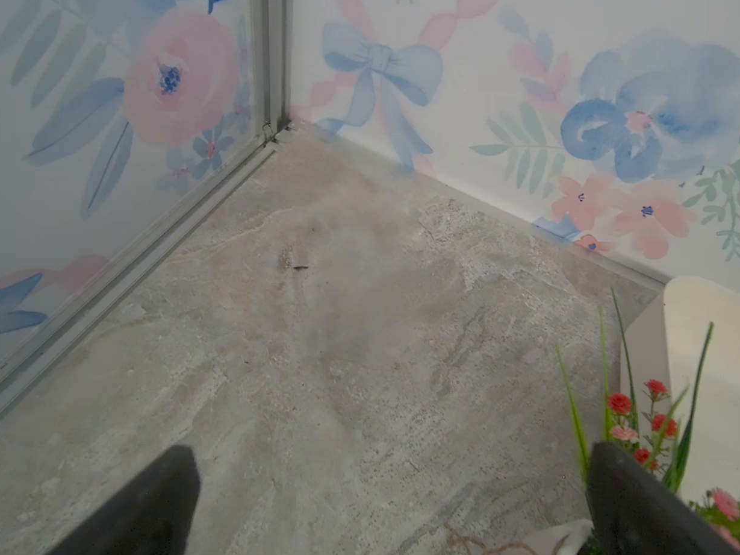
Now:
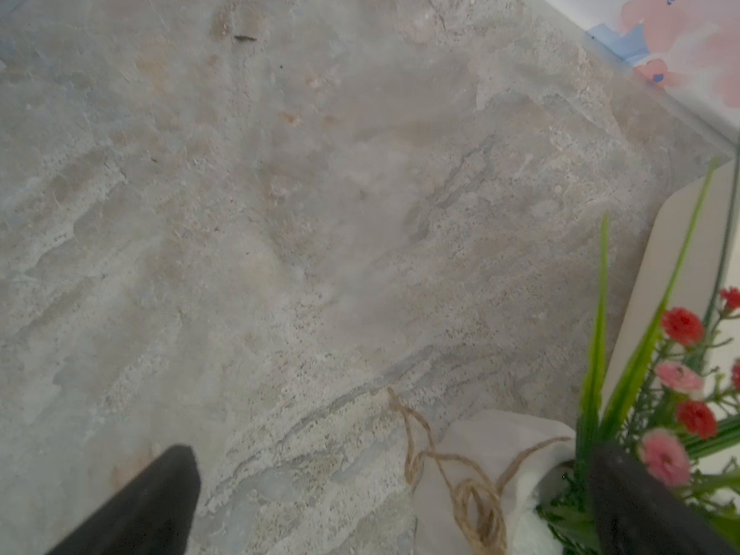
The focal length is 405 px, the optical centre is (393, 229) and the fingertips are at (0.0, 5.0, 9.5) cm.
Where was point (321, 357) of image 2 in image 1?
[386, 505]
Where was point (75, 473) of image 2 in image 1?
out of view
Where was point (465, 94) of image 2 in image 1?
[456, 281]
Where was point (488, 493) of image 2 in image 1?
out of view
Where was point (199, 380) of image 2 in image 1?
[293, 538]
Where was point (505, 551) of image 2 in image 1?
out of view
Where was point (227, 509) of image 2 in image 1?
out of view
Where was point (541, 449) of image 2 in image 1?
[571, 534]
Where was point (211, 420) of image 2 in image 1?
out of view
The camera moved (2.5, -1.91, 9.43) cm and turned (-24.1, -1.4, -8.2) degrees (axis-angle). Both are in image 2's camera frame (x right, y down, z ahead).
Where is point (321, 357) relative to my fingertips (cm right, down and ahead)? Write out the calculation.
In image 1: (386, 505)
Lens distortion: small, but non-square pixels can throw off triangulation
Estimated depth ≈ 21.6 cm
Right of the camera ≈ -3.8 cm
Down from the camera ≈ 6.4 cm
From the fingertips = (right, down, depth) - fingertips = (-3.8, 6.4, 21.6) - (0.0, 5.0, 9.5) = (-3.8, 1.4, 12.1) cm
Between the fingers? no
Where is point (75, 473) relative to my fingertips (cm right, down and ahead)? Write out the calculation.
In image 1: out of view, so can't triangulate
Estimated depth ≈ 17.7 cm
Right of the camera ≈ -14.0 cm
Down from the camera ≈ 10.0 cm
From the fingertips = (right, down, depth) - fingertips = (-14.0, 10.0, 17.7) - (0.0, 5.0, 9.5) = (-14.0, 5.0, 8.2) cm
Between the fingers? no
